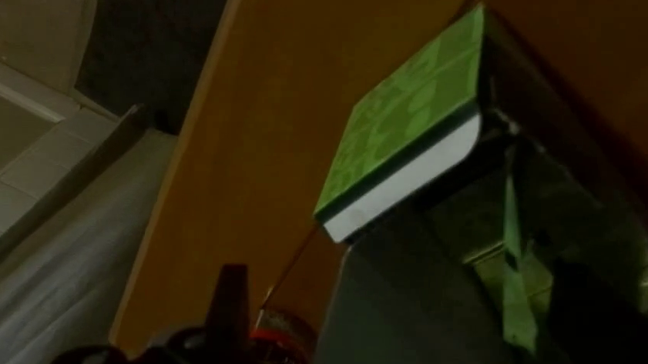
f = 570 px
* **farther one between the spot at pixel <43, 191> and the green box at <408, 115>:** the spot at pixel <43, 191>
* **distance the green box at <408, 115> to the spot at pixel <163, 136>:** 123.1 cm
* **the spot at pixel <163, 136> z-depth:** 134.1 cm
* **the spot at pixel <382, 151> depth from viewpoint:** 17.9 cm
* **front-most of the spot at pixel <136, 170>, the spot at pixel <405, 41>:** the spot at pixel <405, 41>
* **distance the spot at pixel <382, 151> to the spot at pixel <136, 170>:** 115.0 cm
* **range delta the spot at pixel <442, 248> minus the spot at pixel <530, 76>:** 3.9 cm
